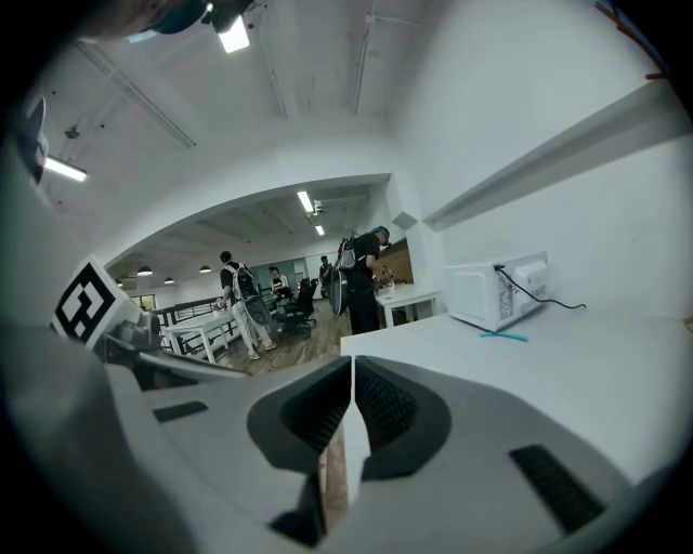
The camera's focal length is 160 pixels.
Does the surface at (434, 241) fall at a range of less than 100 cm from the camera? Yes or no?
No.
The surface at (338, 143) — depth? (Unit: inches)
64.9 in.
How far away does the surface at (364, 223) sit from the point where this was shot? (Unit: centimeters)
460.4 cm.
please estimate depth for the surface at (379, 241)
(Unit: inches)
66.8 in.
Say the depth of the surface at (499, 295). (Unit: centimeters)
44.0 cm.
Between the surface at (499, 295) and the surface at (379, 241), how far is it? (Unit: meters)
1.345 m.
